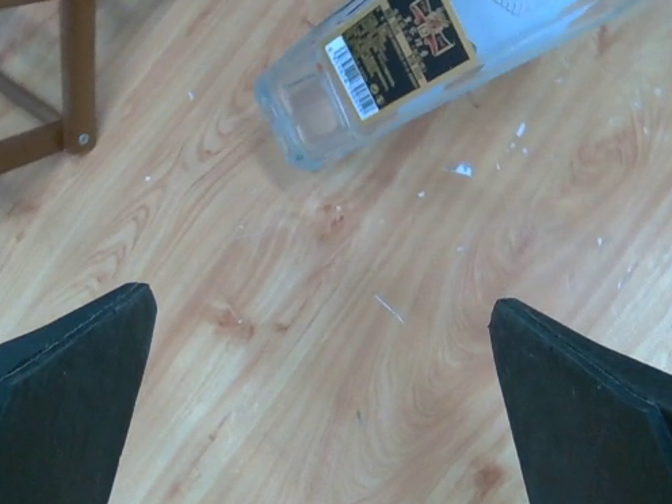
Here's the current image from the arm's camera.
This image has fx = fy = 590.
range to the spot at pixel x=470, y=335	0.33 meters.
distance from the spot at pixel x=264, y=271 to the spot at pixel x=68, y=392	0.26 meters.
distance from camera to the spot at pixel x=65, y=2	0.33 meters.
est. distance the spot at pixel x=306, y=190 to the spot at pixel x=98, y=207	0.15 meters.
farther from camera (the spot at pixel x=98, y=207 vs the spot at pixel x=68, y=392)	The spot at pixel x=98, y=207.
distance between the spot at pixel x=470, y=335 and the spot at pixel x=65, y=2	0.30 meters.
